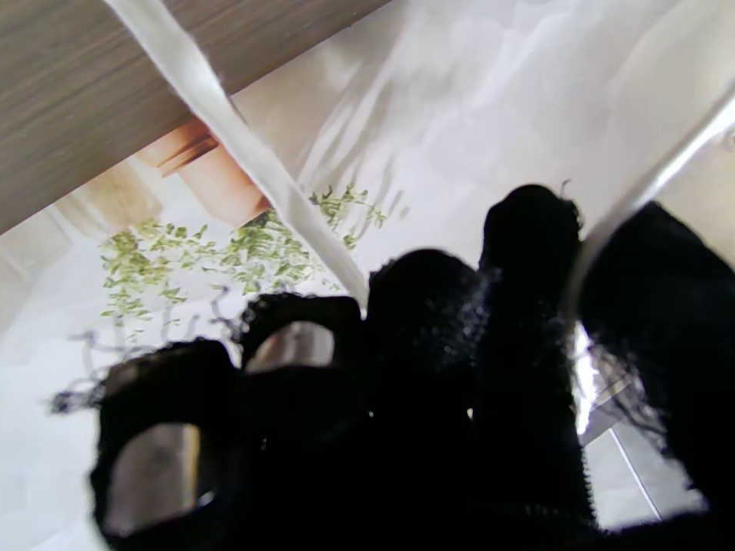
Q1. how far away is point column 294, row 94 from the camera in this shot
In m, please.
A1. About 0.424m

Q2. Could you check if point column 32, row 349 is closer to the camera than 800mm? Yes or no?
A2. Yes

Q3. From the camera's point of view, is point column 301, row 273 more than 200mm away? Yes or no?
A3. Yes

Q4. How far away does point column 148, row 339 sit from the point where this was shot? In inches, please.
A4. About 16.7in

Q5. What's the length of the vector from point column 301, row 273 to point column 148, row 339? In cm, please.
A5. About 16.8cm

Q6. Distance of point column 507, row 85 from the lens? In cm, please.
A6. About 48.2cm

